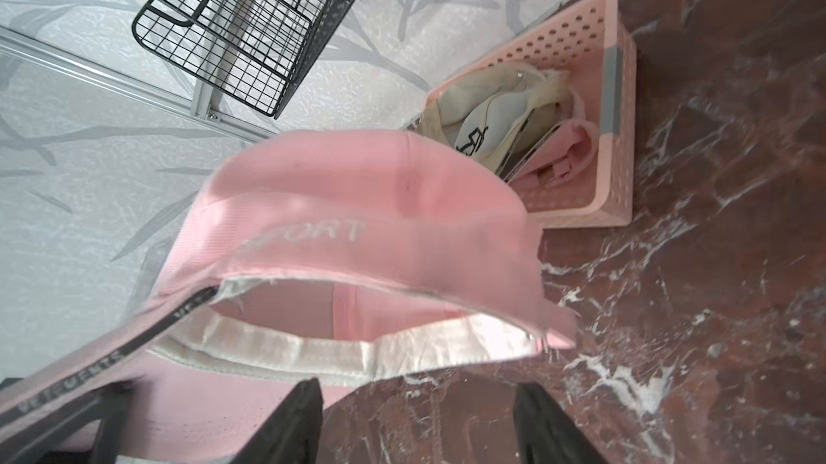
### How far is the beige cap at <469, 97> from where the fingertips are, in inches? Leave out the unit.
16.6

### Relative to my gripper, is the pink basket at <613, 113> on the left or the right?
right

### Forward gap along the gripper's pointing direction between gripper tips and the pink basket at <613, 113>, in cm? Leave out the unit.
22.4

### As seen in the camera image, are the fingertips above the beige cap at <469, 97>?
no

